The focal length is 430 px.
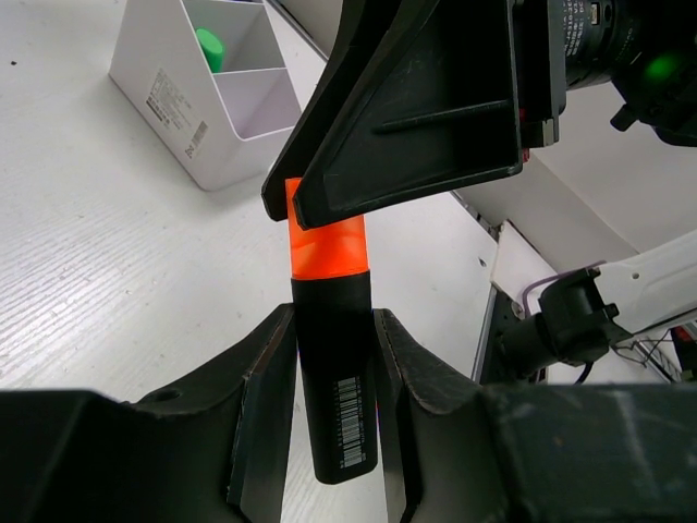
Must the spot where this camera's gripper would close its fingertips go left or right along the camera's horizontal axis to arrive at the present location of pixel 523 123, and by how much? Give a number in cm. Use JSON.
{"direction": "right", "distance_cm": 6.7}

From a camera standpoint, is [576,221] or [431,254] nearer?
[431,254]

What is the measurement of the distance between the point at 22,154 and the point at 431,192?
0.996ft

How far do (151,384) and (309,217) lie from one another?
0.685 feet

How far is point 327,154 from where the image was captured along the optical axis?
121 mm

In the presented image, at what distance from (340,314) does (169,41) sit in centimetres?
29.5

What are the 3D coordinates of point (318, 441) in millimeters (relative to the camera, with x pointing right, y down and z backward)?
(-11, 58, -143)

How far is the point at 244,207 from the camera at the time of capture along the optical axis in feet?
1.30

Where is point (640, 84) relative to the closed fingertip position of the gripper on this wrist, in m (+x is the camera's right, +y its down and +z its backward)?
(0.146, -0.105, -0.054)

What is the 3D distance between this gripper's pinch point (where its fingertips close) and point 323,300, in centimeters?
1.7

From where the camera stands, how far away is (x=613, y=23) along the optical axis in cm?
18.0

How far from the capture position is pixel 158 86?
1.138 feet

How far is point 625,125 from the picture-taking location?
21.2 centimetres

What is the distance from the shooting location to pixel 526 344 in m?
0.50

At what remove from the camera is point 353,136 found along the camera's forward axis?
0.406 feet

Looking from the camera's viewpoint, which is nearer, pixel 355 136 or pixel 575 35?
pixel 355 136

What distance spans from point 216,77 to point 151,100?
7.5 centimetres

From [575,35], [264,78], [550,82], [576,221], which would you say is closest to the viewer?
[550,82]

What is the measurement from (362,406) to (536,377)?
466mm

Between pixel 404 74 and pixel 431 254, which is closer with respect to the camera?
pixel 404 74

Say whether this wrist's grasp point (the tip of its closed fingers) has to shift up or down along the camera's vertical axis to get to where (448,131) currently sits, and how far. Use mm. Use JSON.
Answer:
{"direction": "up", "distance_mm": 61}

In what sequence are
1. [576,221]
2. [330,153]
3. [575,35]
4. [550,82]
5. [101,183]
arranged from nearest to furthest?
1. [330,153]
2. [550,82]
3. [575,35]
4. [101,183]
5. [576,221]

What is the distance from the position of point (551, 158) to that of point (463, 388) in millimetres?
702

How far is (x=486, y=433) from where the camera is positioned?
35 mm

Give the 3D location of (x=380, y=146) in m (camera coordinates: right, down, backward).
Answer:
(0.009, -0.036, -0.128)

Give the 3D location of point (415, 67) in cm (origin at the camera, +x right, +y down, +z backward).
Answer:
(2.0, -6.2, -13.0)

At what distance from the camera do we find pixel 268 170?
1.446 ft
